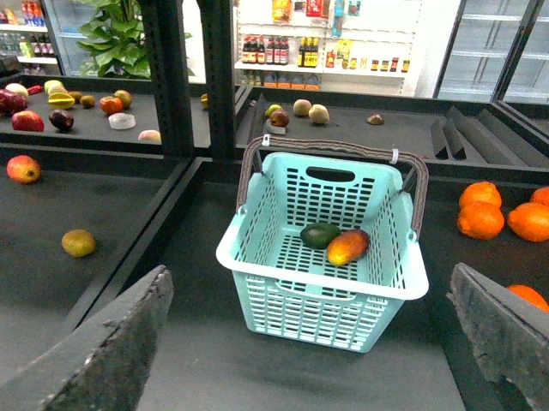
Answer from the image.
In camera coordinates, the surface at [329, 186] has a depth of 76.9 centimeters.
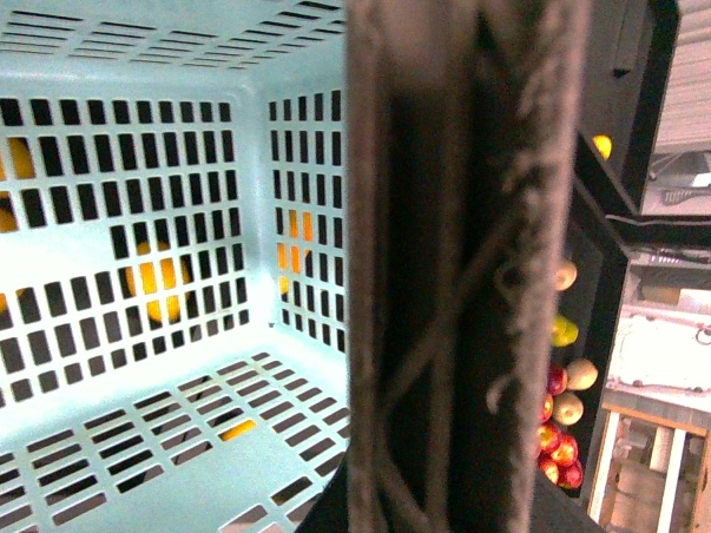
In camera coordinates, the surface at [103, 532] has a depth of 22.1 centimeters.
